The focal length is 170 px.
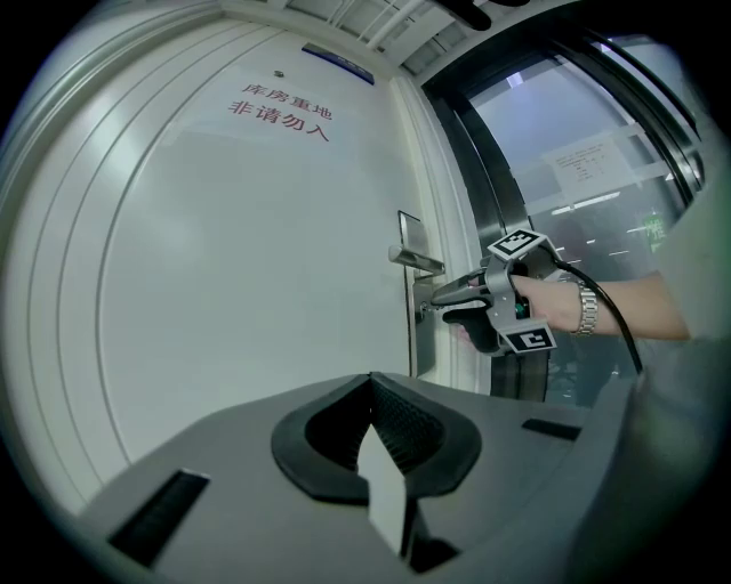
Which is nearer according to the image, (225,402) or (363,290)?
(225,402)

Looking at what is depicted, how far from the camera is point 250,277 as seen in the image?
0.552 feet

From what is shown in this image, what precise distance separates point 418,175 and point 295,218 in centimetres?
36.1

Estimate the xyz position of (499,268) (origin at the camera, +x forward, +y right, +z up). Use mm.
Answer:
(175, 161, 27)

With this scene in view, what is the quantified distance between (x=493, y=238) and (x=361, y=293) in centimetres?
57.6

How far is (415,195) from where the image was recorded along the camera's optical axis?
373 millimetres

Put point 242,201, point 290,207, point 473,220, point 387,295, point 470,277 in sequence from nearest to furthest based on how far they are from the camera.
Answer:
point 242,201, point 290,207, point 470,277, point 387,295, point 473,220

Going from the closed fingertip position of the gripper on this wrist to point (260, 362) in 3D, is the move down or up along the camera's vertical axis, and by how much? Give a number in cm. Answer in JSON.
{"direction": "down", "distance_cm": 2.4}

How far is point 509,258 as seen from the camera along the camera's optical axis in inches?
6.70

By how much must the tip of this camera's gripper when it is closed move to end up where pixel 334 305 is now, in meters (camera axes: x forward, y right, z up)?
(0.114, -0.048, 0.034)

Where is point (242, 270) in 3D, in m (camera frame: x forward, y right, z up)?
(0.164, -0.132, 0.022)

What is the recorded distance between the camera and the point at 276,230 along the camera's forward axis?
0.191 metres

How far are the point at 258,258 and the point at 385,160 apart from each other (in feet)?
1.129

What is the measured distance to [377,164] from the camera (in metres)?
0.313

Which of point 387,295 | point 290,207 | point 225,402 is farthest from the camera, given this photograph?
point 387,295

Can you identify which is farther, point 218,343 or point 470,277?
point 470,277

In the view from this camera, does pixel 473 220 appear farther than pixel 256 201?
Yes

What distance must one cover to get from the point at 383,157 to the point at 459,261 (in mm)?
294

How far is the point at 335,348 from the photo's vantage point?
0.711ft

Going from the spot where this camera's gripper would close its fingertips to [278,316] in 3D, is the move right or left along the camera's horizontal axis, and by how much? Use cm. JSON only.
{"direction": "left", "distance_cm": 10.6}

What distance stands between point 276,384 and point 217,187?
0.242m

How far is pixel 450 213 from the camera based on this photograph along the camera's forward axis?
379 mm

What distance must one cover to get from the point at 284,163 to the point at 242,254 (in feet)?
0.490

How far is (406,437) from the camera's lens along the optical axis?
7.2 centimetres

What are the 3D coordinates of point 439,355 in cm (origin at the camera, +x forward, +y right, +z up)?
(33.2, 15.6, -13.6)

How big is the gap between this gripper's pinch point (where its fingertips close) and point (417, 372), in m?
0.230

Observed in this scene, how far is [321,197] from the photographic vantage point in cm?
23.1
